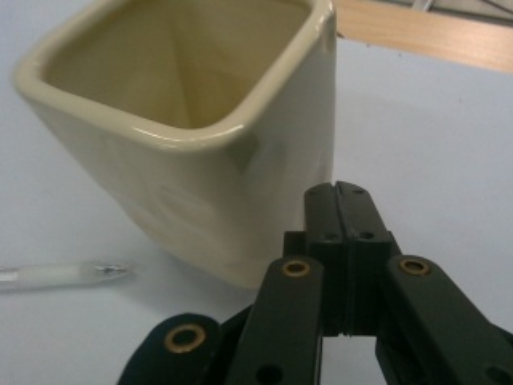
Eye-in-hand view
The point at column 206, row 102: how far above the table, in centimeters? 4.9 cm
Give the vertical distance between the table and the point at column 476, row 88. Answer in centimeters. 0.0 cm
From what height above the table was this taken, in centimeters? 16.8 cm
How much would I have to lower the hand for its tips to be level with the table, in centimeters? 7.0 cm
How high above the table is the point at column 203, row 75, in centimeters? 6.3 cm
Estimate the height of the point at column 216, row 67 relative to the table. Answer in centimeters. 6.8 cm
